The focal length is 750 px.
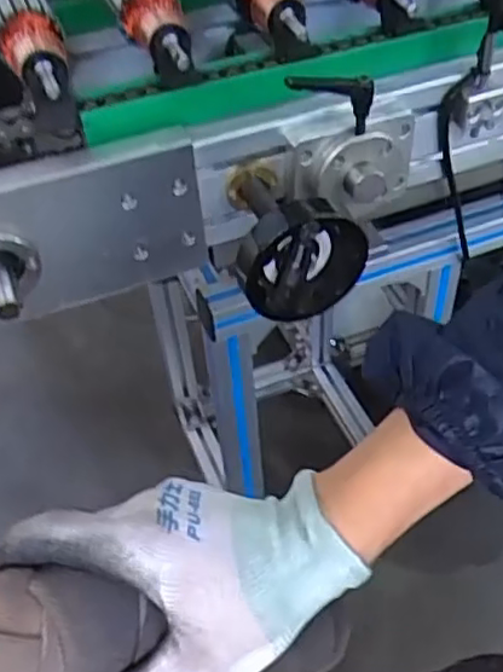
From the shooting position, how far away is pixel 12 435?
4.820 feet

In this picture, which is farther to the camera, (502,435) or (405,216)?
(405,216)

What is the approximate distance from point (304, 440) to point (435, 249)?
0.743 metres

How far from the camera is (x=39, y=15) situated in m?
0.556

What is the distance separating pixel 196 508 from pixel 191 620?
5.1 cm

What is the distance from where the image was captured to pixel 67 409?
1510 mm

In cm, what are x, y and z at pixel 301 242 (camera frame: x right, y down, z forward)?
(3.5, -6.5, 51.9)

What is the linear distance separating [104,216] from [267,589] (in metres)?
0.333

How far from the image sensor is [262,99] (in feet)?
1.946

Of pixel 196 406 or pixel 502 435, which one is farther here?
pixel 196 406

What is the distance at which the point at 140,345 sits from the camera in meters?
1.554

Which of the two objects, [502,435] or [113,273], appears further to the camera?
[113,273]

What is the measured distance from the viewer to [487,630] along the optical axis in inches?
56.13

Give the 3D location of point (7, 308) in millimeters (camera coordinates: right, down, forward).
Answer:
(-167, -18, 522)

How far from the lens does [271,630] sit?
319 millimetres

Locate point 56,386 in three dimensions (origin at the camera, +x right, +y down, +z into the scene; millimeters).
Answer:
(-393, 102, 1527)

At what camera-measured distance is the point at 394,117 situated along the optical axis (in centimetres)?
59.3

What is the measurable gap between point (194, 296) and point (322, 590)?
46.0 cm

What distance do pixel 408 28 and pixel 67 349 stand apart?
109.5 cm

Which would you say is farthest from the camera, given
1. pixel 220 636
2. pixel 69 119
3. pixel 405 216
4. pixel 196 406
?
pixel 196 406

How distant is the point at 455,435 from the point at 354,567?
0.074m

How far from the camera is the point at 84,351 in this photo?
1545 mm

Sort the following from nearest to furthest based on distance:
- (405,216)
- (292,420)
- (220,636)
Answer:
(220,636)
(405,216)
(292,420)
